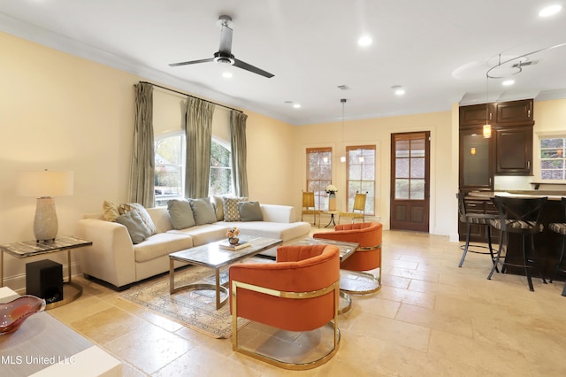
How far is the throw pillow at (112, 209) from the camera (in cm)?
365.0
